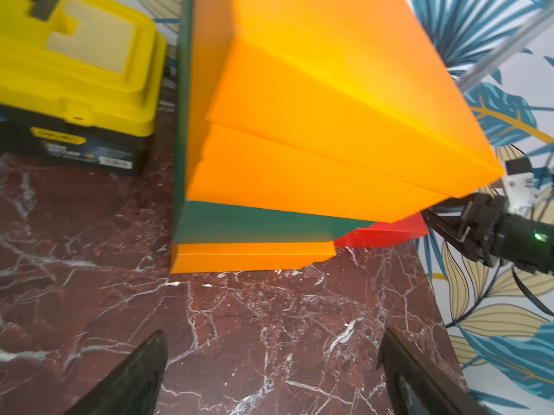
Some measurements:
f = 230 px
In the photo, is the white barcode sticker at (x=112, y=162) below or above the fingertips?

The white barcode sticker at (x=112, y=162) appears above the fingertips in the photo.

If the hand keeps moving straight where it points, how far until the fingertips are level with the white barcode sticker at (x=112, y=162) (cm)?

It's 28.5 centimetres.

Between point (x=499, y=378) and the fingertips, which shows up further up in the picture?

The fingertips are further up in the picture.

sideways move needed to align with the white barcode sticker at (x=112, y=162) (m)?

It comes to 0.248 metres to the left.

